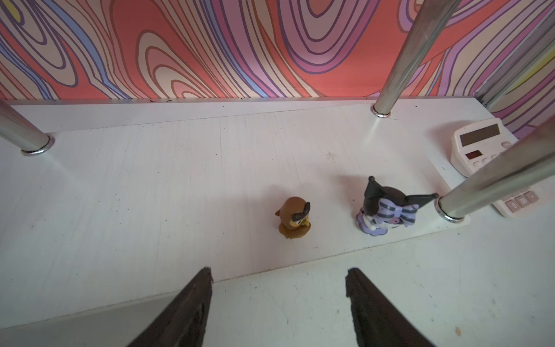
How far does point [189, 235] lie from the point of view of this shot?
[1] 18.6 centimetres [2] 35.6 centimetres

[1] 18.6 centimetres

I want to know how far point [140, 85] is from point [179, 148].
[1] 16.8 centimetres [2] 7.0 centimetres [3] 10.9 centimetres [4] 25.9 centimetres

[4] 25.9 centimetres

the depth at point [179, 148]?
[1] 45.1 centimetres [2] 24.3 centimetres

[2] 24.3 centimetres

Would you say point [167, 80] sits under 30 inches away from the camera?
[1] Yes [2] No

[1] Yes

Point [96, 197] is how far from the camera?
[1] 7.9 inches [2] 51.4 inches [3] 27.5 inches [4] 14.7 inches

[1] 7.9 inches

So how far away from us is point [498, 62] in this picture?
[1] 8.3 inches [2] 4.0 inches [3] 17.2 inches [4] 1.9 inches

[3] 17.2 inches

